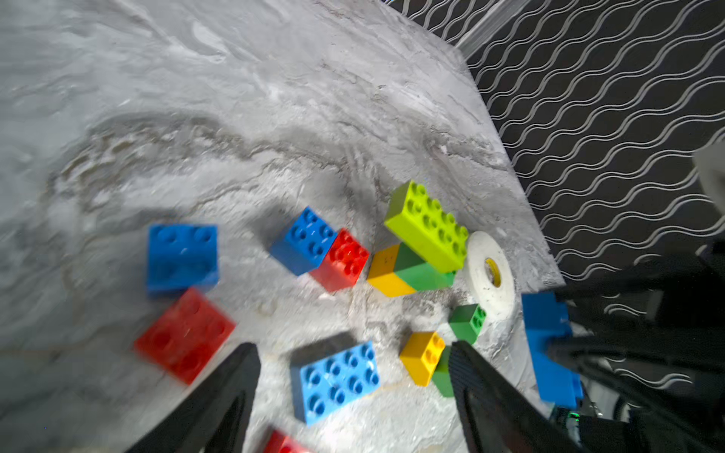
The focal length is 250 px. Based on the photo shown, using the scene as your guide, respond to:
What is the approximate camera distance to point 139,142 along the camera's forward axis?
0.174m

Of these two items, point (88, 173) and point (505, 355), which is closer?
point (88, 173)

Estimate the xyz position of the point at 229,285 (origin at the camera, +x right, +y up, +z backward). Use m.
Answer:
(-0.089, -0.047, -0.177)

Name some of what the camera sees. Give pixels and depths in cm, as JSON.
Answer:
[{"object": "yellow brick", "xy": [386, 271], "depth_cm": 23.1}, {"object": "light blue oblong brick", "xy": [337, 380], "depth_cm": 18.0}, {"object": "white tape roll", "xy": [490, 275], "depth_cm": 38.8}]

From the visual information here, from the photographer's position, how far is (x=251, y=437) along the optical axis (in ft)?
0.513

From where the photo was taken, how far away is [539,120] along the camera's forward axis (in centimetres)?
61.9

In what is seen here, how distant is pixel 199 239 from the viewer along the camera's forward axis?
140 millimetres

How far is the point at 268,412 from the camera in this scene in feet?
0.544

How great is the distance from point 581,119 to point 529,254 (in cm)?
31.4

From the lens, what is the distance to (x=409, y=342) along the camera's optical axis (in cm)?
24.9

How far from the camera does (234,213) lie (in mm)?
196

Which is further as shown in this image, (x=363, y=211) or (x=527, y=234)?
(x=527, y=234)

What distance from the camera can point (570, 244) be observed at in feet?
1.944

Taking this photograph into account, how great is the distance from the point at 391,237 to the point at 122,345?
0.755 ft

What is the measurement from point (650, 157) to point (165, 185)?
2.508ft

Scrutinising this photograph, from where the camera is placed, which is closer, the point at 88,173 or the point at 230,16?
the point at 88,173

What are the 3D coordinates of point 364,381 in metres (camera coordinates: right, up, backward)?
(0.006, -0.118, -0.191)

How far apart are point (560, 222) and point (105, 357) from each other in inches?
30.64
